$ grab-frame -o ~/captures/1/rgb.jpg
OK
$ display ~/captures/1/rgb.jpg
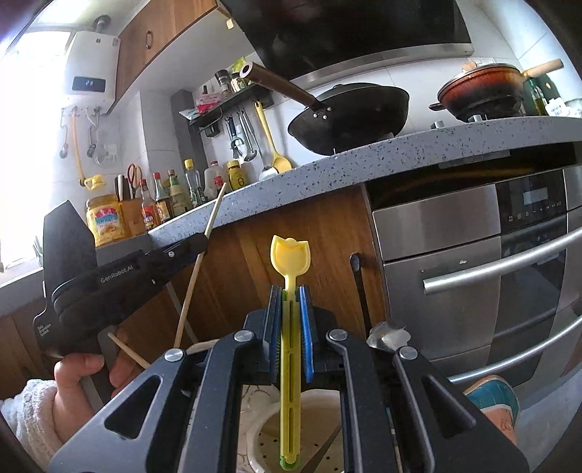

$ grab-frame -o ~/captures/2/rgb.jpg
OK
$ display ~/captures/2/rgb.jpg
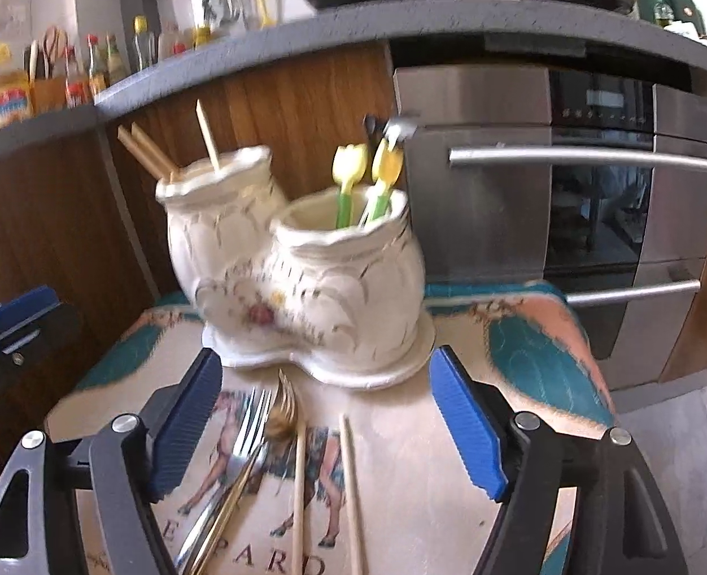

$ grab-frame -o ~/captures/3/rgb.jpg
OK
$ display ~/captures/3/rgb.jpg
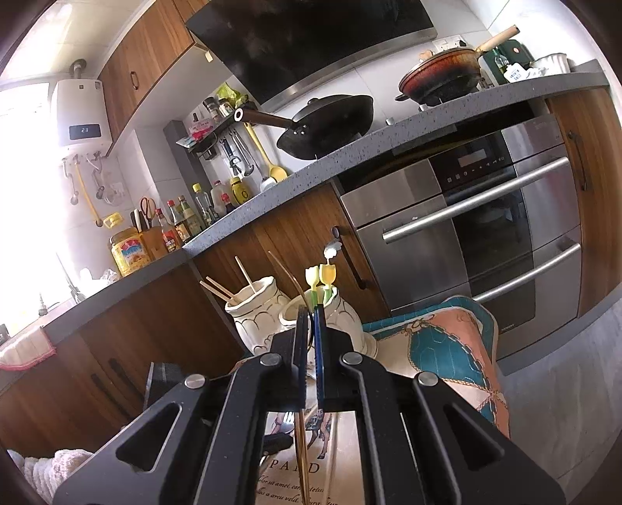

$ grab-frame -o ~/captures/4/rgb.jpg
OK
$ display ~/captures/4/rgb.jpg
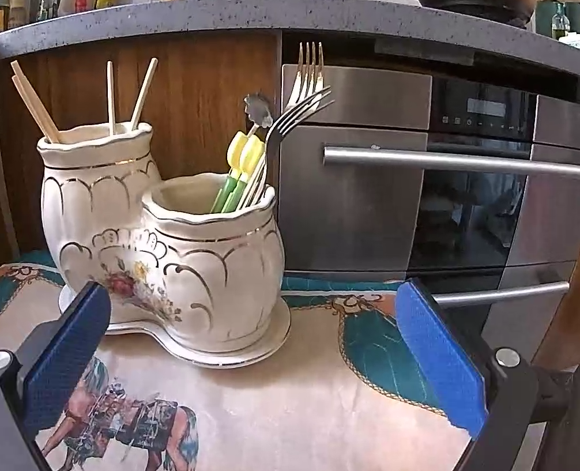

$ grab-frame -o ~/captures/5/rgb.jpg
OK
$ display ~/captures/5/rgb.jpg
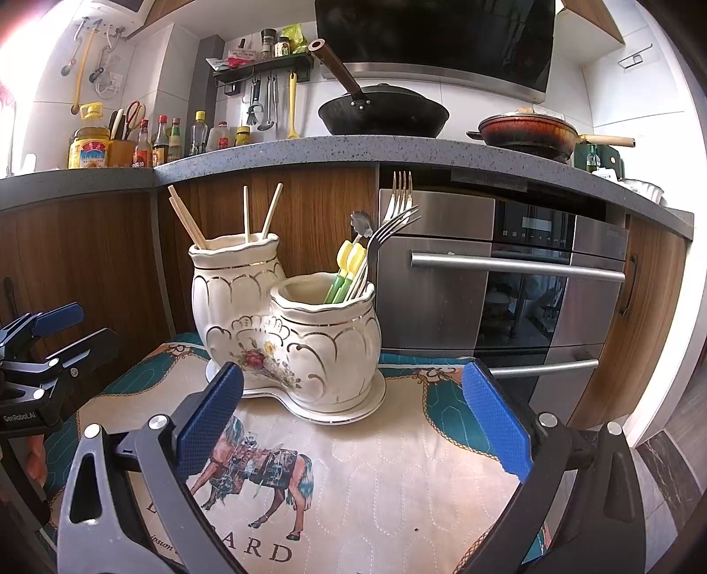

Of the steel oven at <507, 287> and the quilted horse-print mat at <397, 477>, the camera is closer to the quilted horse-print mat.
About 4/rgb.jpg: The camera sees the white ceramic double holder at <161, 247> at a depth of 189mm.
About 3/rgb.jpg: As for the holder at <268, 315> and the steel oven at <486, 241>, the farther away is the steel oven.
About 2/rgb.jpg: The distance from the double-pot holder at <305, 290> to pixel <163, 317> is 233mm.
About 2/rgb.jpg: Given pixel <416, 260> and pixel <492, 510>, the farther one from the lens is pixel <416, 260>.
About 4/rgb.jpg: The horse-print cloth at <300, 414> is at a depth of 201mm.
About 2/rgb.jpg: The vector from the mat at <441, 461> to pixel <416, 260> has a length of 119mm.
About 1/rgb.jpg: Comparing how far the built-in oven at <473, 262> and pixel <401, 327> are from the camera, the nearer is pixel <401, 327>.
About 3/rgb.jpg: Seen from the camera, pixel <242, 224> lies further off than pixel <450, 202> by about 124mm.
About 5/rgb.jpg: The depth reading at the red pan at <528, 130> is 502mm.
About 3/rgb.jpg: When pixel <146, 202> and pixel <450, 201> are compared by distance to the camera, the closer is pixel <450, 201>.
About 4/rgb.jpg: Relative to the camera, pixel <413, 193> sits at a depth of 478mm.
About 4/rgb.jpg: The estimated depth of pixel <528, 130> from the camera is 439mm.
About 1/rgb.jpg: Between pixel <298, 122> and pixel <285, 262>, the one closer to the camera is pixel <285, 262>.
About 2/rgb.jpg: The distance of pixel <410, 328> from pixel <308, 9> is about 971mm.
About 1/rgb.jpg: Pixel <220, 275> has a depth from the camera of 423mm.
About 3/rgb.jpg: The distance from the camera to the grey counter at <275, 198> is 495mm.
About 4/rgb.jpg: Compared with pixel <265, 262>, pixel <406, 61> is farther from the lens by 298mm.
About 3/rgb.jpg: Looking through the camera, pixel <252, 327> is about 297mm away.
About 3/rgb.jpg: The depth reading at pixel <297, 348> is 88mm.
